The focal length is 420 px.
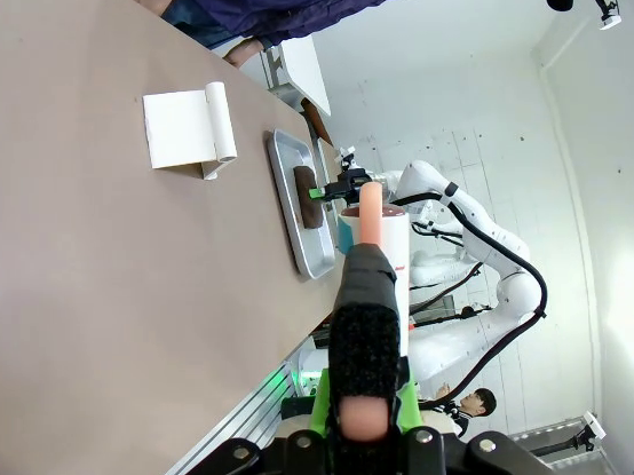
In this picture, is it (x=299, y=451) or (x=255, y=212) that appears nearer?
(x=299, y=451)

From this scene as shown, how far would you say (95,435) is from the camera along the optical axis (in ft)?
0.996

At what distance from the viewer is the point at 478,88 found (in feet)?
11.607

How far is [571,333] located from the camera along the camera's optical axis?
3.398 meters

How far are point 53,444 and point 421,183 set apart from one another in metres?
0.968

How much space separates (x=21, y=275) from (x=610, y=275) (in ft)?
12.071

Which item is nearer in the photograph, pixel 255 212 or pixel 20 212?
pixel 20 212

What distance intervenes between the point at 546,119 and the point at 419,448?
406.8 cm

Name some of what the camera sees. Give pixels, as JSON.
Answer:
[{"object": "black stick", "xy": [366, 308]}]

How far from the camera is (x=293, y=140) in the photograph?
1064 millimetres

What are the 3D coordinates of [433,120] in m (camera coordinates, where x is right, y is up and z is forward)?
(1.081, 1.105, 3.699)

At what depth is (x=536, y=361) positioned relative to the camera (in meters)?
3.523

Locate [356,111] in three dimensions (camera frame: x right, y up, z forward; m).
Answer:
(0.378, 1.230, 3.919)

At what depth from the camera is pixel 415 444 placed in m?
0.092

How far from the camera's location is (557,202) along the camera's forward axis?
11.134 ft

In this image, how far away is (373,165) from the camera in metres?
3.911

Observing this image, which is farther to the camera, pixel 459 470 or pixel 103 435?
pixel 103 435

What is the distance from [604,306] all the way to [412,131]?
7.867 feet
